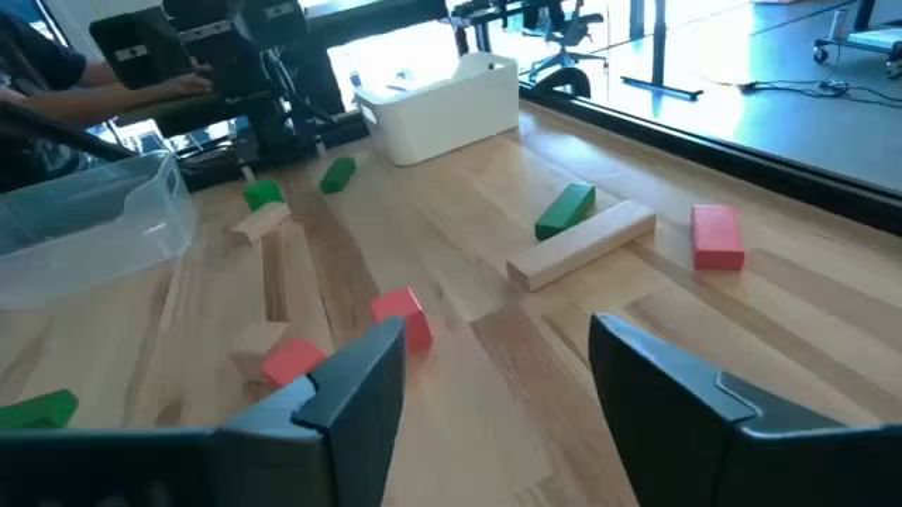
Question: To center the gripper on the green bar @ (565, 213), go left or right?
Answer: Right.

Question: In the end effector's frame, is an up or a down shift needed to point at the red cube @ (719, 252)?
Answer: Down.

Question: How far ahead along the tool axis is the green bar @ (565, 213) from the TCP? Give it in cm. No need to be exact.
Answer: 27 centimetres.

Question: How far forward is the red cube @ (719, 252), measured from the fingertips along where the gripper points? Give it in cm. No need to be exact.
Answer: 19 centimetres.

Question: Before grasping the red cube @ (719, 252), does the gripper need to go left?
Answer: No.

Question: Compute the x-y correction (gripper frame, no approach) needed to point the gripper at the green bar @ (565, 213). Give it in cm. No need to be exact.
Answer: Right: 8 centimetres and down: 5 centimetres.

